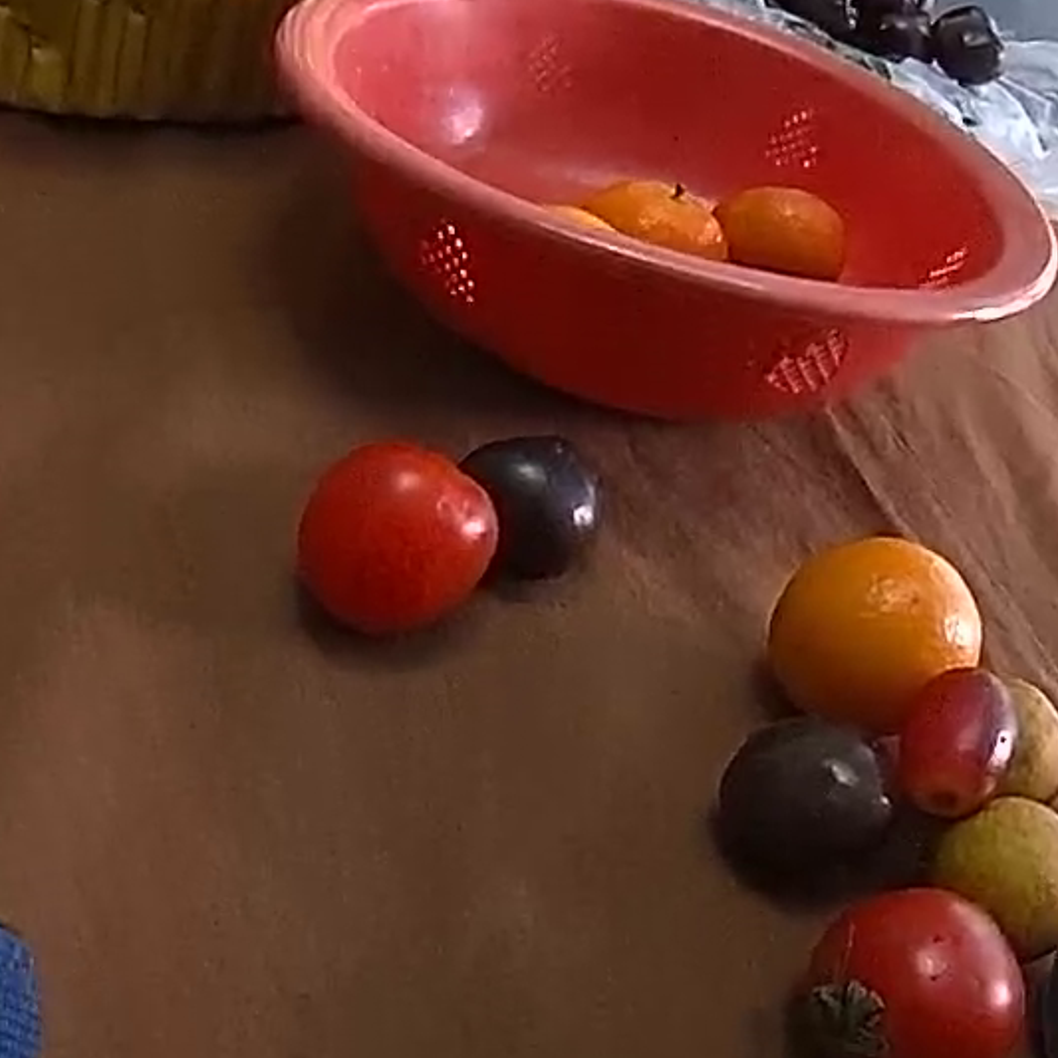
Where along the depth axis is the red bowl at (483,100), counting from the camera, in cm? 34.1 cm
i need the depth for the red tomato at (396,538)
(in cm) 19.5 cm
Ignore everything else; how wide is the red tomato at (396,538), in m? 0.032 m
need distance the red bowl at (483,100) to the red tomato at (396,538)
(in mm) 198 mm
